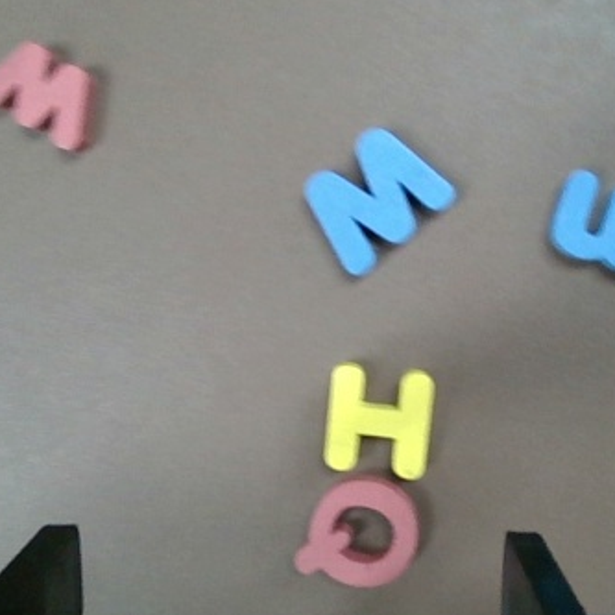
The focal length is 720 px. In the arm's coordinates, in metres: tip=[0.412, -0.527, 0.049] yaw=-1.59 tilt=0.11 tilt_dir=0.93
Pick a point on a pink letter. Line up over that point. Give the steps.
Pink letter: at (329, 554)
Spot straight below the gripper: (319, 499)
Offset right in the image ~ 0.002 m
Offset up in the image ~ -0.017 m
Image right, in the arm's axes = (cos(yaw), sin(yaw)) = (cos(-1.59), sin(-1.59)) = (-0.019, -1.000)
Image up, in the arm's axes = (-sin(yaw), cos(yaw)) = (1.000, -0.019)
Move = offset right * image right + offset up * image up = 0.002 * (-0.019, -1.000) + (-0.017) * (1.000, -0.019) = (-0.017, -0.002) m
New position = tip + move = (0.412, -0.527) + (-0.017, -0.002) = (0.395, -0.529) m
Length of the move = sqrt((-0.017)**2 + (-0.002)**2) = 0.017 m
Already lined up (within 0.02 m)? 0.017 < 0.02, so yes
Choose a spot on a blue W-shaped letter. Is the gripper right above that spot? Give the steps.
Blue W-shaped letter: at (396, 172)
Spot straight below the gripper: (319, 499)
Offset right in the image ~ 0.024 m
Offset up in the image ~ 0.096 m
Image right, in the arm's axes = (cos(yaw), sin(yaw)) = (cos(-1.59), sin(-1.59)) = (-0.019, -1.000)
Image up, in the arm's axes = (-sin(yaw), cos(yaw)) = (1.000, -0.019)
Move = offset right * image right + offset up * image up = 0.024 * (-0.019, -1.000) + 0.096 * (1.000, -0.019) = (0.096, -0.026) m
New position = tip + move = (0.412, -0.527) + (0.096, -0.026) = (0.508, -0.553) m
Length of the move = sqrt(0.096**2 + (-0.026)**2) = 0.099 m
Lined up (within 0.02 m)? 0.099 >= 0.02, so no
